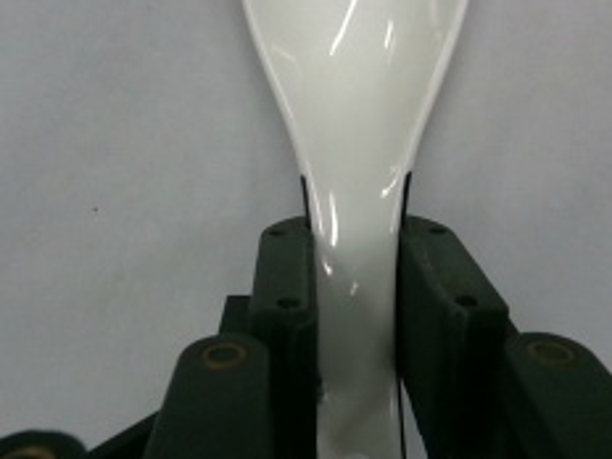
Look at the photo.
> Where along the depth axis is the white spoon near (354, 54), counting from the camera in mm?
About 90mm.
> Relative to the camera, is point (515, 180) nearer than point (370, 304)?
No
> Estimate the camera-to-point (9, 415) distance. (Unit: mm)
Somewhere near 115mm.
